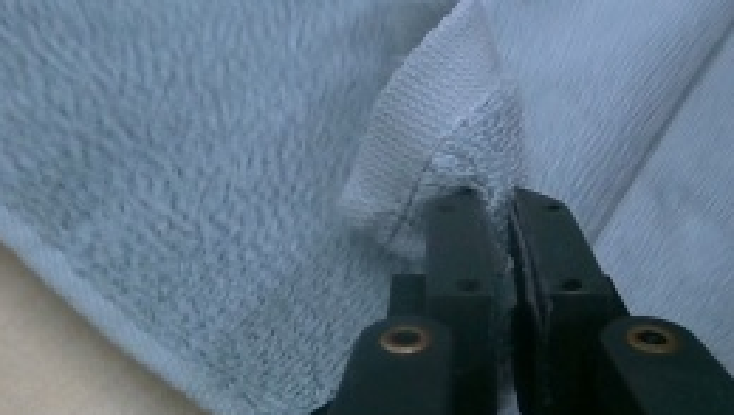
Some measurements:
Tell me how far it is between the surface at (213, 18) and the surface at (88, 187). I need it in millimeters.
Just about 66 millimeters.
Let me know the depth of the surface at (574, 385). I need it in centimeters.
It's about 7.2 centimeters away.
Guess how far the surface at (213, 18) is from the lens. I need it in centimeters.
Close to 16.2 centimeters.
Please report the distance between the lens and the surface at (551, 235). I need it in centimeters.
Somewhere near 8.6 centimeters.
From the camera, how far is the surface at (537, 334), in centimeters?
It's roughly 7.4 centimeters from the lens.
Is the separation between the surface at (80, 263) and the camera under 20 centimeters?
Yes
